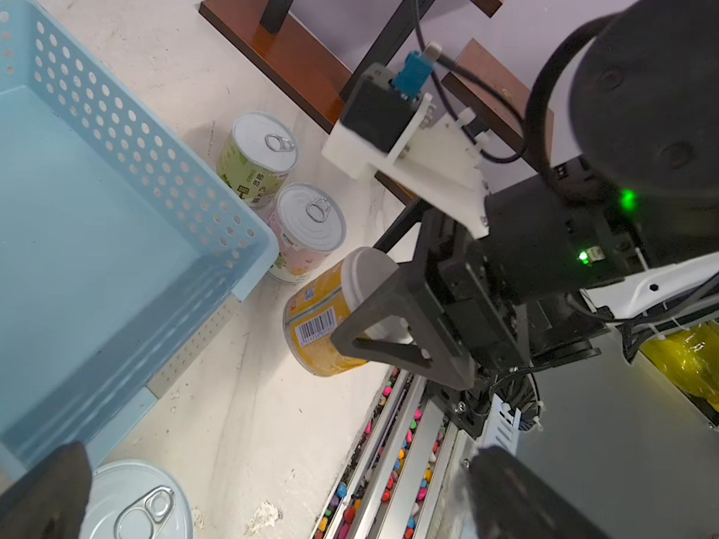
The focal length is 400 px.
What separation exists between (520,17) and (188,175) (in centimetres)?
51.4

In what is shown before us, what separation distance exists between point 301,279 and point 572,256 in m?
0.257

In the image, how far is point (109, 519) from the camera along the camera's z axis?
0.633ft

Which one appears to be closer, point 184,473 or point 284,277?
point 184,473

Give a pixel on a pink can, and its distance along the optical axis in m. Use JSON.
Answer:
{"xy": [306, 231], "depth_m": 0.367}

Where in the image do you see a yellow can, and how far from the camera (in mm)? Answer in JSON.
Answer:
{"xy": [132, 525], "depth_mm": 199}

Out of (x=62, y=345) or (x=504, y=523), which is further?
(x=62, y=345)

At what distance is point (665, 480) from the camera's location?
0.629 meters

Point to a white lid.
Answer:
[372,274]

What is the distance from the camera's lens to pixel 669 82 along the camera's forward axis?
123mm

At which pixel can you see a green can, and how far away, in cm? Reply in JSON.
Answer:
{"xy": [261, 152], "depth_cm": 37.9}

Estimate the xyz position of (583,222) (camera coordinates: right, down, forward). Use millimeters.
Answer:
(94, -20, 194)

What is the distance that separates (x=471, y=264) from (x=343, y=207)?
0.330 m

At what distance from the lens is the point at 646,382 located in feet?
2.401

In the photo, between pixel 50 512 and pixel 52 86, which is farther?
pixel 52 86

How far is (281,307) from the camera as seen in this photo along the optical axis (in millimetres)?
385

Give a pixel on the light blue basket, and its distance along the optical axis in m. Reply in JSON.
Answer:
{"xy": [125, 140], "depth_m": 0.308}

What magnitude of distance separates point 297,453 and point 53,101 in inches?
14.31

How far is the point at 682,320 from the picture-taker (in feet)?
2.322

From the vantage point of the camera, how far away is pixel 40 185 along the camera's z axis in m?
0.287

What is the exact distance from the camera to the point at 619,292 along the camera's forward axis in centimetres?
38.3

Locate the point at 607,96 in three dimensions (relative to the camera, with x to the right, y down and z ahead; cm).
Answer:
(7.1, -4.8, 13.0)
